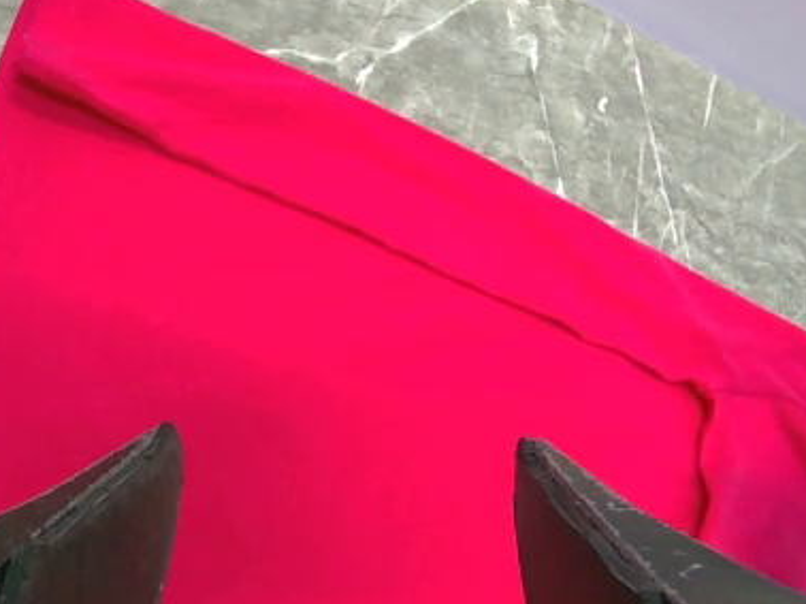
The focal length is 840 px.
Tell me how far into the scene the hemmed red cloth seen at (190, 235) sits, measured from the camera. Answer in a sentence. That's 374 mm.
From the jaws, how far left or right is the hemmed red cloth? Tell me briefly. About 81 mm left, I think.
